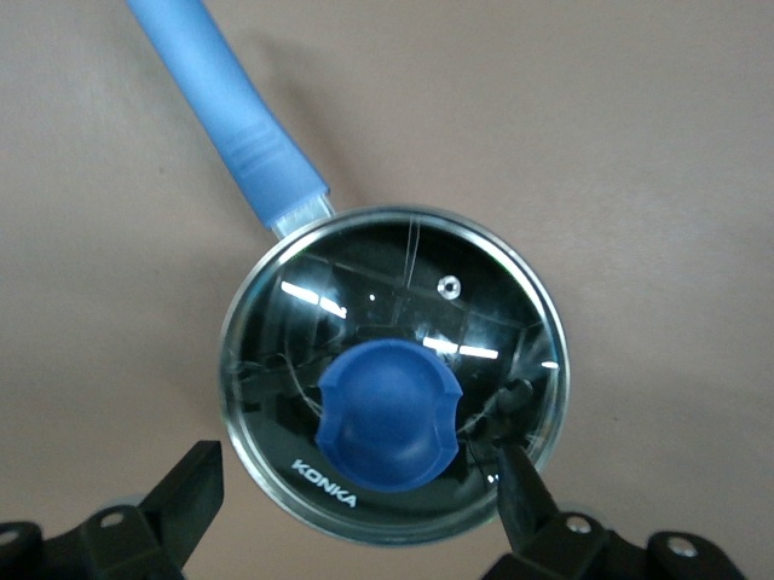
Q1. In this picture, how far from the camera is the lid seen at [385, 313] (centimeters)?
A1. 22.4

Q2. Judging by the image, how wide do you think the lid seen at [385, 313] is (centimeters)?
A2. 16.4

